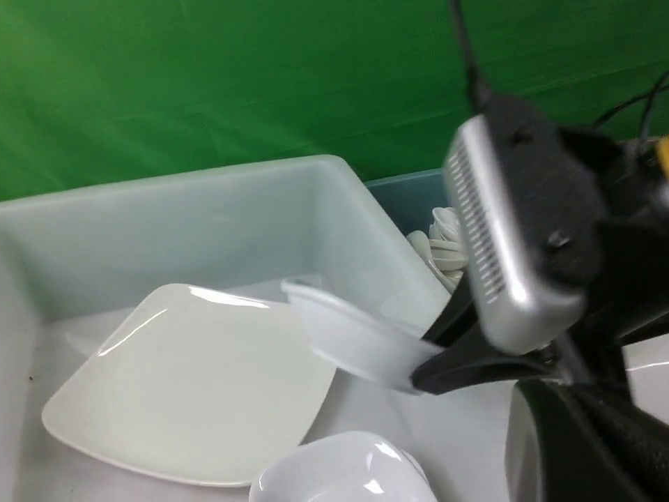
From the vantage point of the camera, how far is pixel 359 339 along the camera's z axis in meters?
0.30

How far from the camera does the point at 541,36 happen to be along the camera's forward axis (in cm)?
78.0

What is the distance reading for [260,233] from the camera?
0.74 m

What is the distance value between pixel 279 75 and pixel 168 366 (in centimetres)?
33.5

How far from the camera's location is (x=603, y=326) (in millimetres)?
249

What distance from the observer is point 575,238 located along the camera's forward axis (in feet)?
0.64

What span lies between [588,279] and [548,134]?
57 millimetres

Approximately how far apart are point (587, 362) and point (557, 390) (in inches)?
5.97

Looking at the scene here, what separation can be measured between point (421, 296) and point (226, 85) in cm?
33.7

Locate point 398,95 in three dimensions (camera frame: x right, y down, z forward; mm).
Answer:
(76, -187, 758)

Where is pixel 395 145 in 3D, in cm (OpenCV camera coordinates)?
(7.7, -13.3, 79.3)

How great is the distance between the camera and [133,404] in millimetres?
593

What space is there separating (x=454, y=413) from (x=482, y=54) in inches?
17.70

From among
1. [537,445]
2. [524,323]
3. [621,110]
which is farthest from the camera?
[621,110]

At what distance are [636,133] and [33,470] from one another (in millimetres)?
860

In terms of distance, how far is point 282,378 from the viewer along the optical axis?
0.61 m

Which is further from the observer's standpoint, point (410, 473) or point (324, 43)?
point (324, 43)

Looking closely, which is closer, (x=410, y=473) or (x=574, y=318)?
(x=574, y=318)

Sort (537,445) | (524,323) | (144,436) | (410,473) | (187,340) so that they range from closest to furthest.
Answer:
(537,445)
(524,323)
(410,473)
(144,436)
(187,340)

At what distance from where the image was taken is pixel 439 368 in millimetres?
289

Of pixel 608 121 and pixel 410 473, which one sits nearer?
pixel 410 473

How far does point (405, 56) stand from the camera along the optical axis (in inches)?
28.93

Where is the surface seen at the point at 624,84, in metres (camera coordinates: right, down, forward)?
(0.390, -0.225, 0.860)
